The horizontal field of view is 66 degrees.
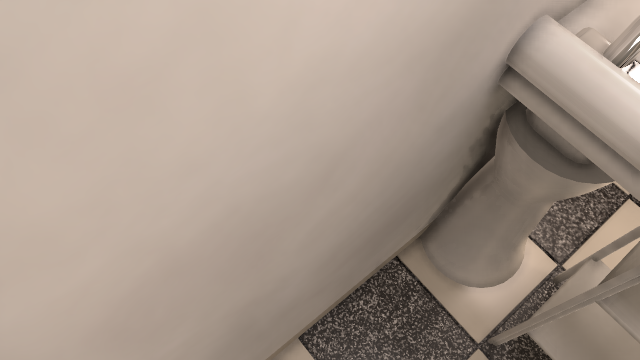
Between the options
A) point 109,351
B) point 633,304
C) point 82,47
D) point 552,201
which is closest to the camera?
point 82,47

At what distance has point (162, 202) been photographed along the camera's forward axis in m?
0.39

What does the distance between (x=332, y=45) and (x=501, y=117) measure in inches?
30.74

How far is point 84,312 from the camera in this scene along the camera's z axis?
0.43m

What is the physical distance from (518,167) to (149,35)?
3.116 ft

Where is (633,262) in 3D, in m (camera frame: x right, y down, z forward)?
(0.650, 0.171, 1.015)

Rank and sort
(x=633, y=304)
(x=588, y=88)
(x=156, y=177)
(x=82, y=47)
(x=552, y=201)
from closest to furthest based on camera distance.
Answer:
(x=82, y=47)
(x=156, y=177)
(x=588, y=88)
(x=633, y=304)
(x=552, y=201)

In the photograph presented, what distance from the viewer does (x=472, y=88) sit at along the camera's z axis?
0.74 m

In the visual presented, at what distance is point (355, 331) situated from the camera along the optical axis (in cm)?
146.7

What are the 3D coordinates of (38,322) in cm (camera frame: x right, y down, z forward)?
(-22.6, 11.5, 39.3)

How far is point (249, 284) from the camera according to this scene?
0.71 m

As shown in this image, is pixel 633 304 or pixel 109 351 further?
pixel 633 304

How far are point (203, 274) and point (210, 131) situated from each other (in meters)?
0.25

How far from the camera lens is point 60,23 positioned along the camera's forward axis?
8.58 inches

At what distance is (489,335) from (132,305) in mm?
1269

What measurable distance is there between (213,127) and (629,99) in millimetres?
573

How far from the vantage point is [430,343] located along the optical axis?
4.795ft

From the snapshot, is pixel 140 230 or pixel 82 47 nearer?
pixel 82 47

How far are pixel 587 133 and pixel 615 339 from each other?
80.3cm

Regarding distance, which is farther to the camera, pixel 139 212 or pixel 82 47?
pixel 139 212

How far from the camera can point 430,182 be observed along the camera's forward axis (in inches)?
41.90

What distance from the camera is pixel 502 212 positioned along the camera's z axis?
1.26m

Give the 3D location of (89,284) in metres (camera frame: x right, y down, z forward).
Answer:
(-0.190, 0.086, 0.403)
